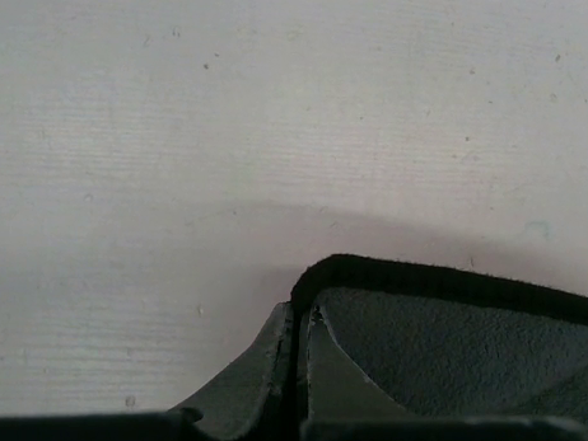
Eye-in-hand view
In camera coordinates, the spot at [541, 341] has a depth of 197 millimetres.
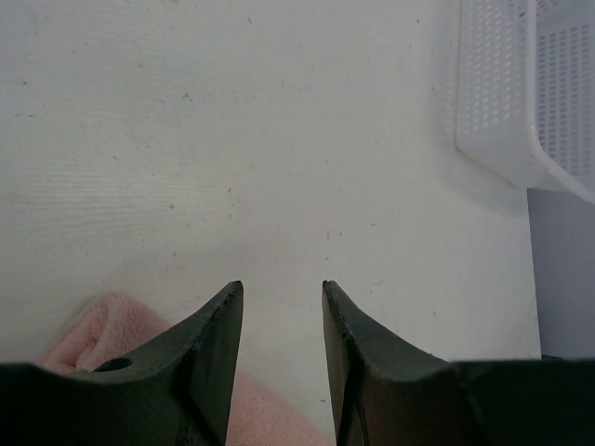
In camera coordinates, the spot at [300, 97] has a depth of 311 millimetres.
